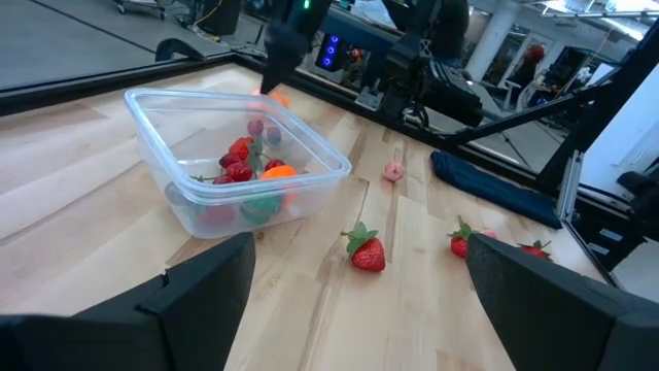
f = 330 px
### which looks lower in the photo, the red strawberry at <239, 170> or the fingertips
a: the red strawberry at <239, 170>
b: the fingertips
b

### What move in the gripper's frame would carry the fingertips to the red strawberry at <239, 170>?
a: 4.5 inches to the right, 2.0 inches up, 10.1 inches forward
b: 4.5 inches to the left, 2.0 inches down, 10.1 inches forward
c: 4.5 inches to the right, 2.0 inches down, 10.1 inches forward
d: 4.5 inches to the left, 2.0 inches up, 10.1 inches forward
b

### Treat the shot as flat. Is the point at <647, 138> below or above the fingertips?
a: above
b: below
a

